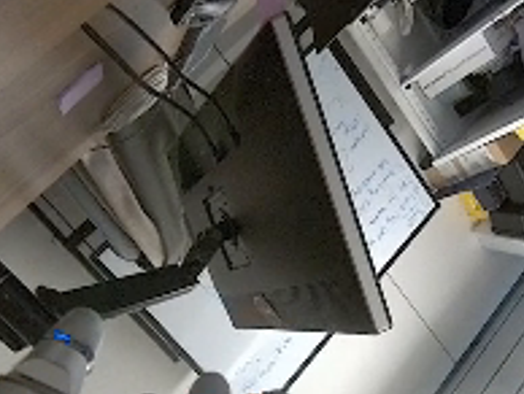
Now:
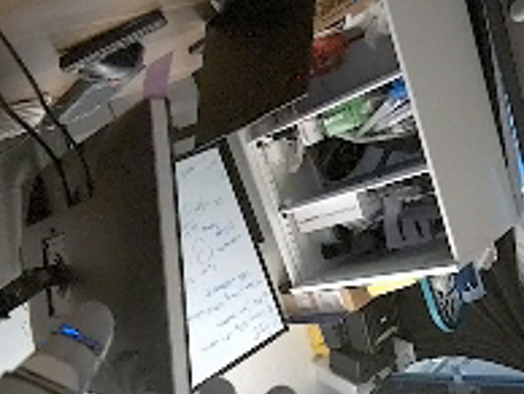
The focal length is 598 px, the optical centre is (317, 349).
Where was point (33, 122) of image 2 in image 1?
[162, 87]
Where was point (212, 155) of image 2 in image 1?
[322, 51]
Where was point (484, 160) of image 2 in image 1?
out of view
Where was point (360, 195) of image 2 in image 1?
[487, 32]
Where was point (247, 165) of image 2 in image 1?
[358, 48]
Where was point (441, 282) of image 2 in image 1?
out of view
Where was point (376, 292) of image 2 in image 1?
out of view
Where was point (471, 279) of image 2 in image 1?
out of view
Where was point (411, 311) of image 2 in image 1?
out of view
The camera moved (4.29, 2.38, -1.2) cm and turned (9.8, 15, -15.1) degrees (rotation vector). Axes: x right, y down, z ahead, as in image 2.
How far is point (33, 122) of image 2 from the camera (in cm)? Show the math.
Same point in image 1: (162, 87)
Lens distortion: small, but non-square pixels can throw off triangulation
Depth ≈ 109.9 cm
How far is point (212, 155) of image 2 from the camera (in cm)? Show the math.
Same point in image 1: (322, 51)
Lens distortion: small, but non-square pixels can throw off triangulation
Depth ≈ 235.4 cm
